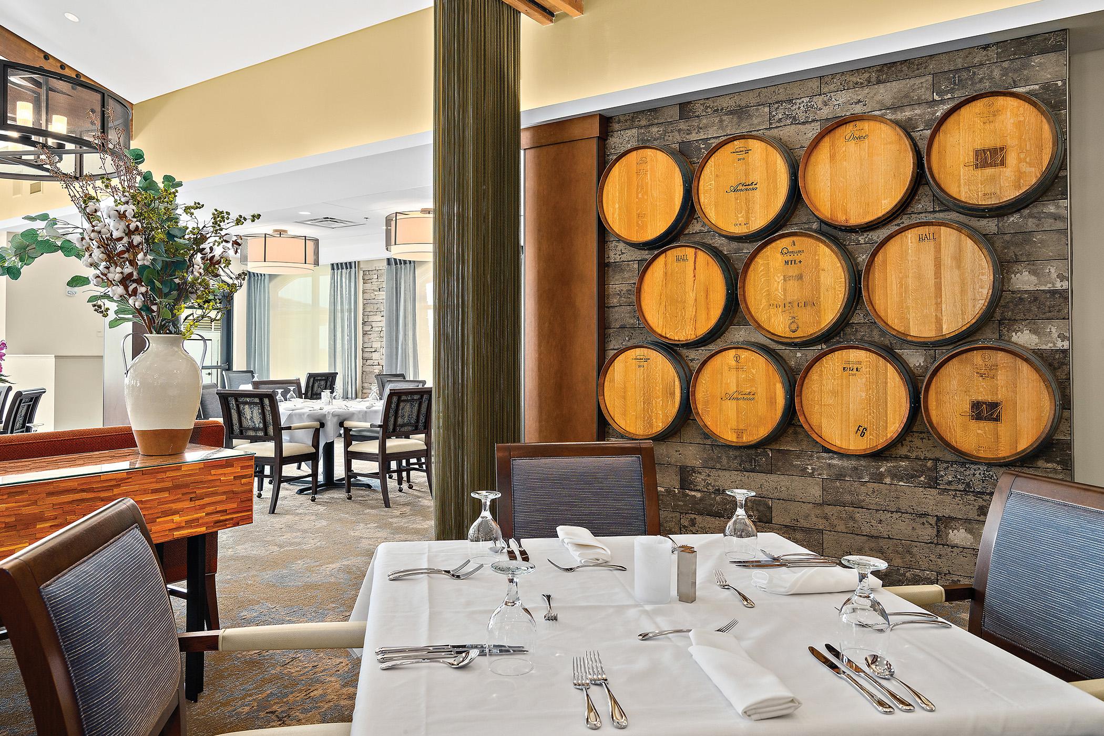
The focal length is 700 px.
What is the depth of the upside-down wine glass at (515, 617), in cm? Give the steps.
Edge pixels: (512, 560), (511, 676)
Real size parallel to the image plane ~ 18.1 cm
Apparent size = sqrt((512 - 511)**2 + (676 - 560)**2) = 116 px
Depth = focal length * real size / apparent size = 700 * 18.1 / 116 = 109.2 cm
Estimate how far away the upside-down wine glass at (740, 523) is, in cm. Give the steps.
Edge pixels: (738, 489), (741, 559)
Real size parallel to the image plane ~ 16.6 cm
Apparent size = sqrt((741 - 738)**2 + (559 - 489)**2) = 70 px
Depth = focal length * real size / apparent size = 700 * 16.6 / 70 = 166.0 cm
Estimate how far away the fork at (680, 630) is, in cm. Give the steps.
Edge pixels: (638, 639), (736, 624)
Real size parallel to the image plane ~ 16.9 cm
Apparent size = sqrt((736 - 638)**2 + (639 - 624)**2) = 99 px
Depth = focal length * real size / apparent size = 700 * 16.9 / 99 = 119.5 cm
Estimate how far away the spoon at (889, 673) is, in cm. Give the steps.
Edge pixels: (864, 657), (935, 708)
Real size parallel to the image plane ~ 12.9 cm
Apparent size = sqrt((935 - 864)**2 + (708 - 657)**2) = 87 px
Depth = focal length * real size / apparent size = 700 * 12.9 / 87 = 103.8 cm
